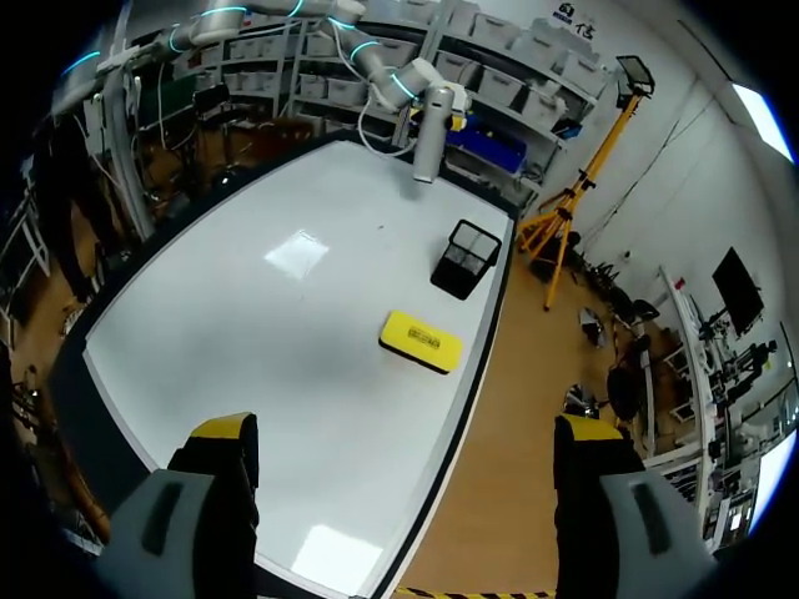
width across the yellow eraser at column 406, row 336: 52 mm
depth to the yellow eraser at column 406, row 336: 348 mm
